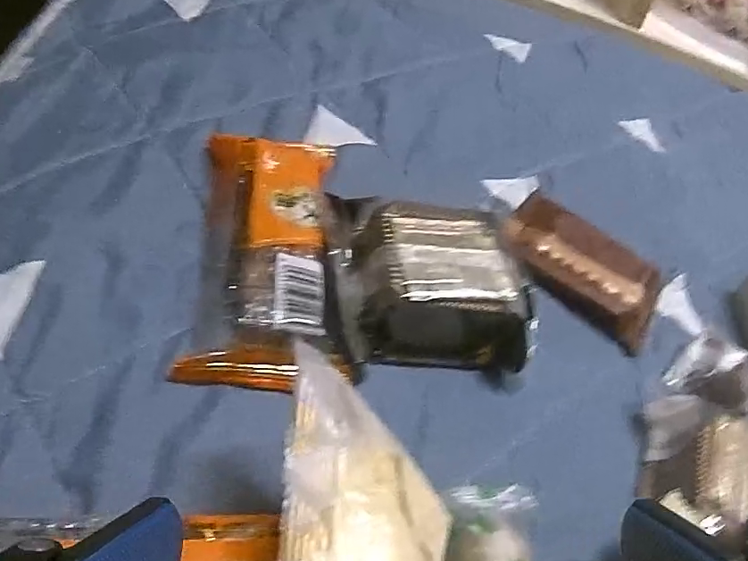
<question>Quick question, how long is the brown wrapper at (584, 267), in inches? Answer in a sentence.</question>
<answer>The estimate for the length of the brown wrapper at (584, 267) is 3 in.</answer>
